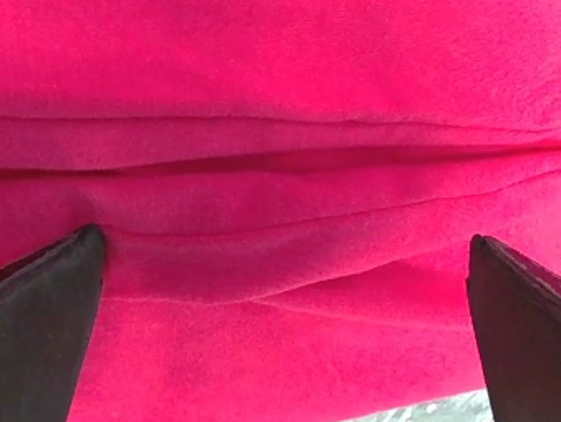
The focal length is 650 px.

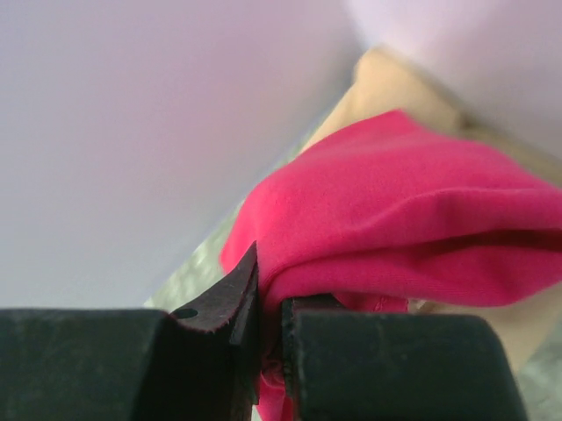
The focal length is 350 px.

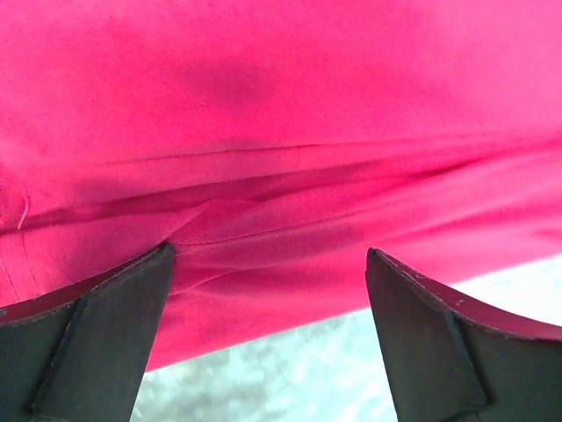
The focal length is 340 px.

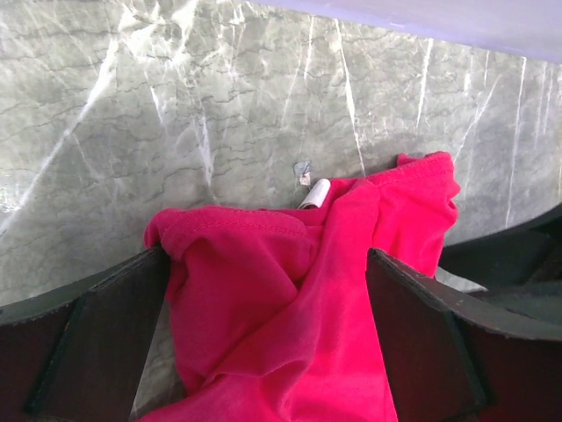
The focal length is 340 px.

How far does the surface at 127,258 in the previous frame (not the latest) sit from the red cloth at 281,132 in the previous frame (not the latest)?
Approximately 8.4 cm
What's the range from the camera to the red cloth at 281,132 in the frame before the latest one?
Approximately 14.8 cm
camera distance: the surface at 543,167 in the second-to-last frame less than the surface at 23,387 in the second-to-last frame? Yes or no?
No
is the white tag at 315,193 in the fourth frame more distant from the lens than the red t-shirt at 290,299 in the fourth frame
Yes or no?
Yes
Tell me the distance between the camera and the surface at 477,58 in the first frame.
Approximately 16.7 cm
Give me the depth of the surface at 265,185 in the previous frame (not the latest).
Approximately 15.7 cm
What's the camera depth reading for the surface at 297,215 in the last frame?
Approximately 18.3 cm
